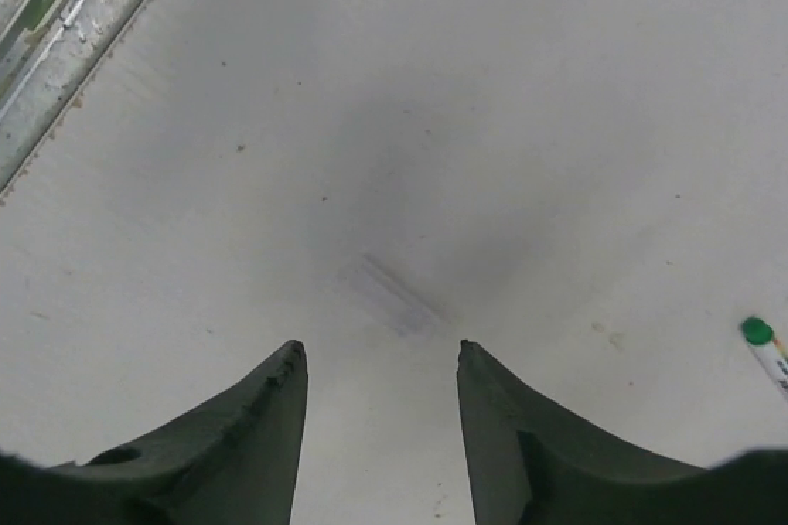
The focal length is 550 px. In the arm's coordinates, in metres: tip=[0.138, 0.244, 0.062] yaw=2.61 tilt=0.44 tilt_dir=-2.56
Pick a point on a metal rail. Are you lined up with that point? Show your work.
Metal rail: pixel (19, 50)
Where the gripper would land: (357, 276)
Offset right in the picture ~ -0.087 m
Offset up in the picture ~ 0.073 m
Picture right, in the arm's axes = (cos(yaw), sin(yaw)) = (cos(2.61), sin(2.61)) = (-0.862, 0.507)
Picture up, in the arm's axes = (-sin(yaw), cos(yaw)) = (-0.507, -0.862)
Move = offset right * picture right + offset up * picture up = -0.087 * (-0.862, 0.507) + 0.073 * (-0.507, -0.862) = (0.038, -0.107) m
Goal = tip + move = (0.138, 0.244) + (0.038, -0.107) = (0.176, 0.137) m
Length of the move = sqrt(0.038**2 + (-0.107)**2) = 0.114 m
Lined up (within 0.02 m)? 0.114 >= 0.02, so no
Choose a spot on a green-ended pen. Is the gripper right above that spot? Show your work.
Green-ended pen: pixel (787, 379)
Where the gripper would land: (357, 276)
Offset right in the picture ~ 0.193 m
Offset up in the picture ~ -0.068 m
Picture right, in the arm's axes = (cos(yaw), sin(yaw)) = (cos(2.61), sin(2.61)) = (-0.862, 0.507)
Picture up, in the arm's axes = (-sin(yaw), cos(yaw)) = (-0.507, -0.862)
Move = offset right * picture right + offset up * picture up = 0.193 * (-0.862, 0.507) + (-0.068) * (-0.507, -0.862) = (-0.132, 0.156) m
Goal = tip + move = (0.138, 0.244) + (-0.132, 0.156) = (0.006, 0.400) m
Length of the move = sqrt((-0.132)**2 + 0.156**2) = 0.204 m
Lined up (within 0.02 m)? 0.204 >= 0.02, so no
